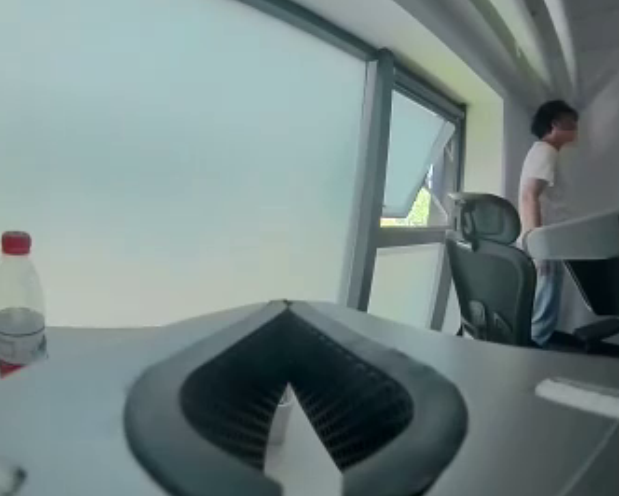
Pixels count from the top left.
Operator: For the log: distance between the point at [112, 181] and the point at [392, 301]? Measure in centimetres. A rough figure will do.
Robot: 149
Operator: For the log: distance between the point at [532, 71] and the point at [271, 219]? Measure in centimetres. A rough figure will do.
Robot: 195
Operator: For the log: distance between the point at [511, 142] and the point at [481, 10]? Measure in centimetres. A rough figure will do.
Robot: 102
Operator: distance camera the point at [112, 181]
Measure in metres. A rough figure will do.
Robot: 0.69
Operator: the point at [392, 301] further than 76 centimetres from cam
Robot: yep
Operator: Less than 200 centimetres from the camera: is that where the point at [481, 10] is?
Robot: yep
